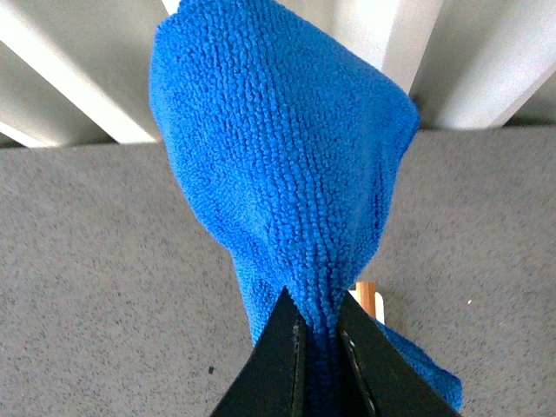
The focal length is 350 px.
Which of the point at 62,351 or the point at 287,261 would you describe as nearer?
the point at 287,261

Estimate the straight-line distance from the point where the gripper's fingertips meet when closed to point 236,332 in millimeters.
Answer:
292

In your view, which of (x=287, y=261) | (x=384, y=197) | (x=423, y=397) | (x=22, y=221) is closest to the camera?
(x=423, y=397)

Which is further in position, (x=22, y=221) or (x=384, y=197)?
(x=22, y=221)

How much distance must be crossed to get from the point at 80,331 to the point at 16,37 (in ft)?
0.980

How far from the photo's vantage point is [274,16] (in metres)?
0.102

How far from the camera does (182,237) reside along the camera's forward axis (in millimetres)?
411

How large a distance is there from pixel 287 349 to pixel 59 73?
1.248 feet

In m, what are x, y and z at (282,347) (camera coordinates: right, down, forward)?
(0.001, 0.026, 0.068)

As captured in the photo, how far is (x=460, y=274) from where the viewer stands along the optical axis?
1.187ft

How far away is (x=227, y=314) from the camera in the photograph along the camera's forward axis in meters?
0.376

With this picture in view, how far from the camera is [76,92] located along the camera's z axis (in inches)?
14.44

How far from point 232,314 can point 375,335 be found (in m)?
0.322

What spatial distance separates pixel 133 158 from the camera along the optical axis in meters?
0.454

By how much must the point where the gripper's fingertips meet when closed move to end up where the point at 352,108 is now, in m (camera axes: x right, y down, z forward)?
(0.014, -0.054, 0.006)

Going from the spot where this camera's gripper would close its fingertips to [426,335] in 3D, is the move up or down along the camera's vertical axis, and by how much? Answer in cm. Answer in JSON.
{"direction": "down", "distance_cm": 10.1}

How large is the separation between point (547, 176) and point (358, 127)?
0.395 metres

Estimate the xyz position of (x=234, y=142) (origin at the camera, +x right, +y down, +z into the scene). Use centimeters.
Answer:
(-1.1, -1.9, 9.3)

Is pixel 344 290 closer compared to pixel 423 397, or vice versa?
pixel 423 397

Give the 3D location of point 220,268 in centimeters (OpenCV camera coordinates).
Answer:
(-6.5, 6.3, 39.3)

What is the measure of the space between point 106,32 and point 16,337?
351mm

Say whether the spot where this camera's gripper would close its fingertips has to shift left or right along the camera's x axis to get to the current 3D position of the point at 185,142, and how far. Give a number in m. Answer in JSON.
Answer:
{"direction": "left", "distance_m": 0.036}

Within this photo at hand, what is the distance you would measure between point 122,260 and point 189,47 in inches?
14.34

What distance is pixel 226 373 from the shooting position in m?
0.358

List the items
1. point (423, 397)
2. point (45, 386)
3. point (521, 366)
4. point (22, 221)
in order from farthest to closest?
point (22, 221), point (45, 386), point (521, 366), point (423, 397)

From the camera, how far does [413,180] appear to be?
0.402m

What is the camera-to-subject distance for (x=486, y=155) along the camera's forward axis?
0.401m
